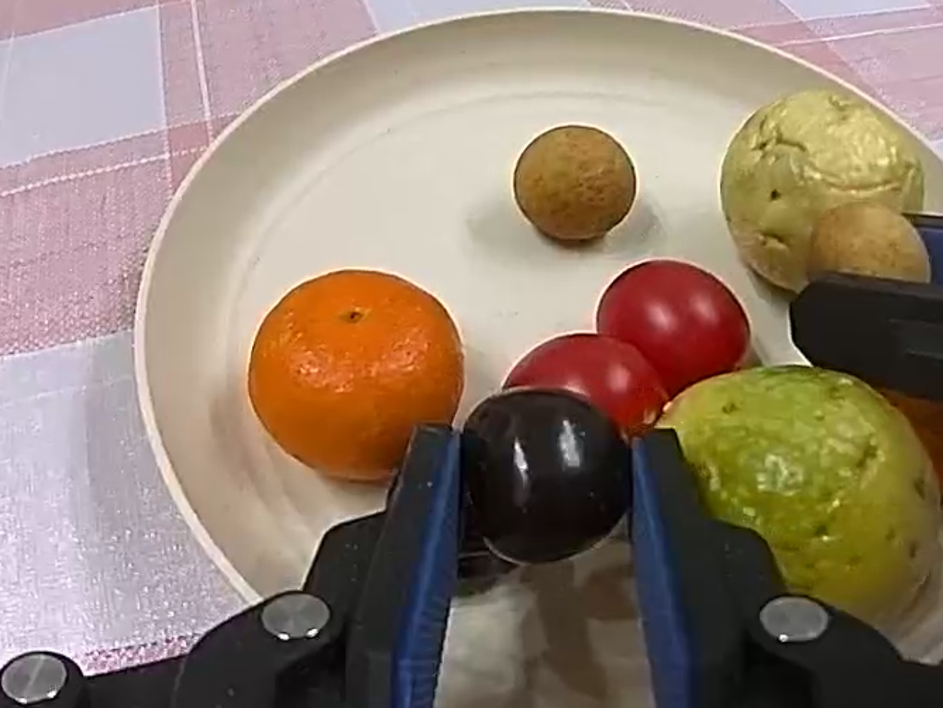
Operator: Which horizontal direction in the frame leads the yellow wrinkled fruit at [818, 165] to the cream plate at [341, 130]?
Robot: left
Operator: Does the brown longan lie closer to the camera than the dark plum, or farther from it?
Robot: farther
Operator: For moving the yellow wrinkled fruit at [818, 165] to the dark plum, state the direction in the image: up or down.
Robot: down
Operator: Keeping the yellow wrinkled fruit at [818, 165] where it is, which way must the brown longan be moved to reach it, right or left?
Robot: right
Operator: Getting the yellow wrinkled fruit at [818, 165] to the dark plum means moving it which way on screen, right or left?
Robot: left
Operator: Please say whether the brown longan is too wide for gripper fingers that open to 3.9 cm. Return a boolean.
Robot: false
